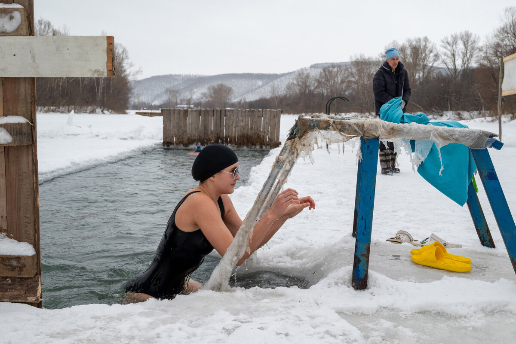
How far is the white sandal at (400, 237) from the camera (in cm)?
361.7
